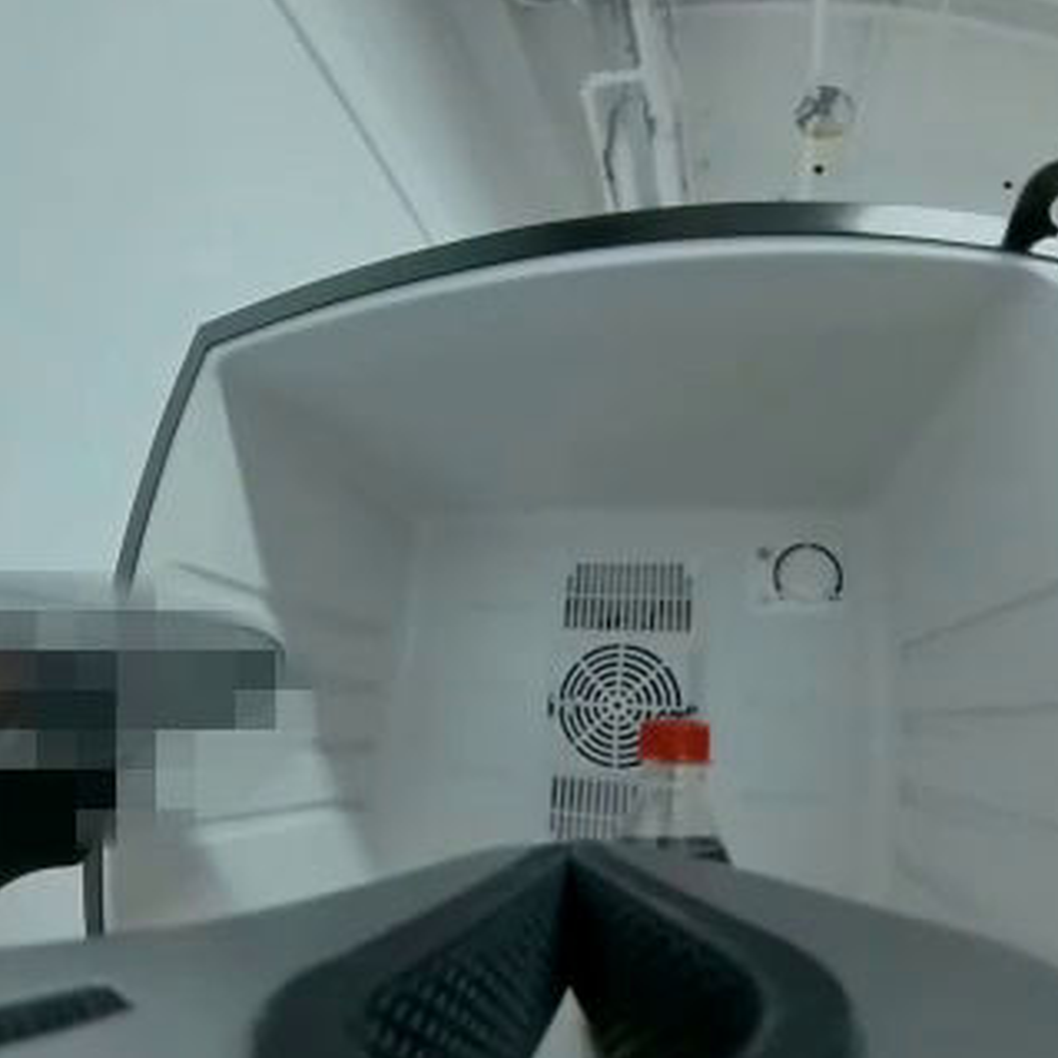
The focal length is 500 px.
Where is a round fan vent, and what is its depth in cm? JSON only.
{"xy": [621, 684], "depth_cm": 33.2}
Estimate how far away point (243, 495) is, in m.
0.238
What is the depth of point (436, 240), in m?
1.159
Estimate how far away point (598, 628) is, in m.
0.346
